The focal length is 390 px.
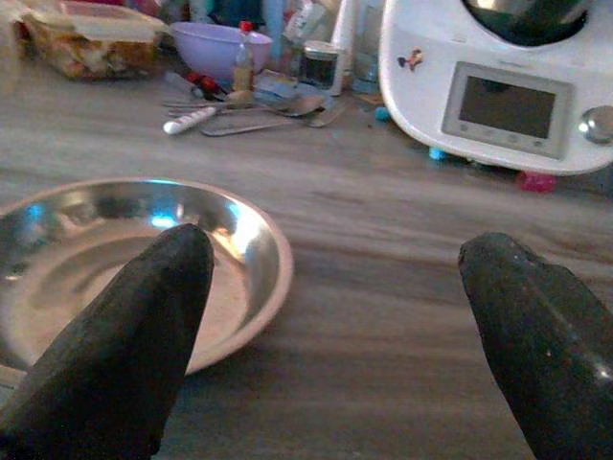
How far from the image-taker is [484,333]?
0.294ft

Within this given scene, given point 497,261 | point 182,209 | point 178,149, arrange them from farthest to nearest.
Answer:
1. point 178,149
2. point 182,209
3. point 497,261

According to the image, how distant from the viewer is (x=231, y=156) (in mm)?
346

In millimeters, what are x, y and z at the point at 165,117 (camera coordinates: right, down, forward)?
(-146, -111, 403)

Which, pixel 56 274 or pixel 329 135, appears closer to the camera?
pixel 56 274

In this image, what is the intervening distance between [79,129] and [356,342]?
0.31 m

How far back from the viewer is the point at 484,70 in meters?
0.41

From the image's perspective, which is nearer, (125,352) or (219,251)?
(125,352)

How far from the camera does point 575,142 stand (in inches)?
15.13

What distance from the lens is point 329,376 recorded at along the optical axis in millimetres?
167

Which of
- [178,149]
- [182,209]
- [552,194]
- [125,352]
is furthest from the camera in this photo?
[552,194]

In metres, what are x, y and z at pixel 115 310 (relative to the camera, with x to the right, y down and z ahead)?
(-0.031, 0.014, 0.062)

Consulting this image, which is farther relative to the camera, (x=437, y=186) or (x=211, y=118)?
(x=211, y=118)

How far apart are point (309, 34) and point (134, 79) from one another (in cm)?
26.5

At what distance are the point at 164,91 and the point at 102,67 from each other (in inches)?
2.89

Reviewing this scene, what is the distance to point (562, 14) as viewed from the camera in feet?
1.28

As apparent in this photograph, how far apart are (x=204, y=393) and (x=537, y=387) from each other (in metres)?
0.12

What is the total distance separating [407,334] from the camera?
0.639ft

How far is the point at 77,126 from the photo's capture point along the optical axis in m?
0.35

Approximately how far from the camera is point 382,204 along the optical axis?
31.4 centimetres

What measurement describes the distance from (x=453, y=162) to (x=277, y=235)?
29.6 centimetres

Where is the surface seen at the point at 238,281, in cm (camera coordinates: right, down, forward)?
(-3.6, 3.0, 20.6)

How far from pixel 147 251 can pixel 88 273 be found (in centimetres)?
14.2
